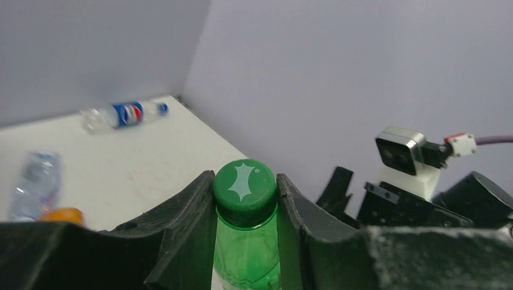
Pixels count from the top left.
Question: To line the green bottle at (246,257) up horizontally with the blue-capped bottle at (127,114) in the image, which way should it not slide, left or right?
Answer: right

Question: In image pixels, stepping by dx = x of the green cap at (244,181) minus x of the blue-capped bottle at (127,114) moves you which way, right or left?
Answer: right

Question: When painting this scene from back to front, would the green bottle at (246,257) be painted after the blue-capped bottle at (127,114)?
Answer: yes

